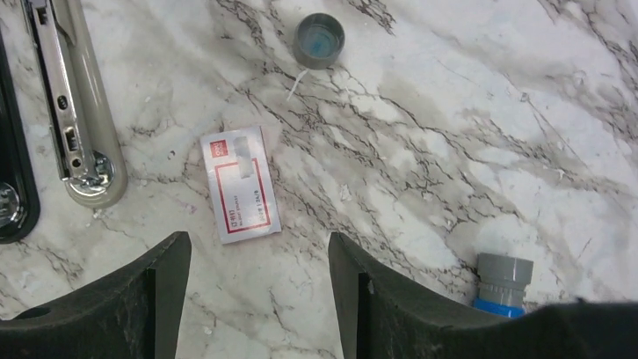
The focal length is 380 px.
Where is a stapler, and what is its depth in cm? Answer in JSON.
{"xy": [92, 172], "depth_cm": 22.0}
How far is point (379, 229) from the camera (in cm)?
25.0
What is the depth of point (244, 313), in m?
0.241
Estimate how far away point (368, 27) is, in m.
0.263
